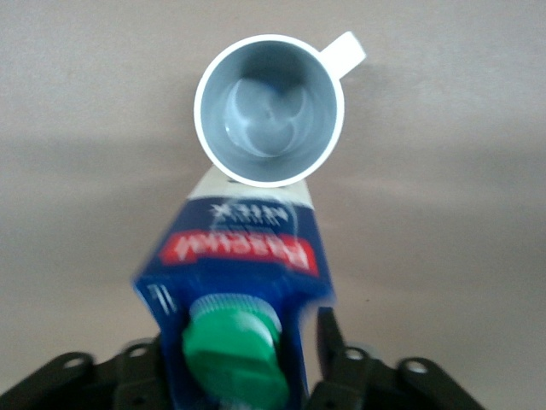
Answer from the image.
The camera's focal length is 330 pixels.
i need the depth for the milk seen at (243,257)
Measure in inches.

4.7 in

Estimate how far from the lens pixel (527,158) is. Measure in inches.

11.0 in

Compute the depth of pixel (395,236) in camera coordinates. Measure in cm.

29.8 cm

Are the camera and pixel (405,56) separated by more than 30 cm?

No

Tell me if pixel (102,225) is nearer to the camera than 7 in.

No

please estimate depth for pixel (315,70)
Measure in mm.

192 mm

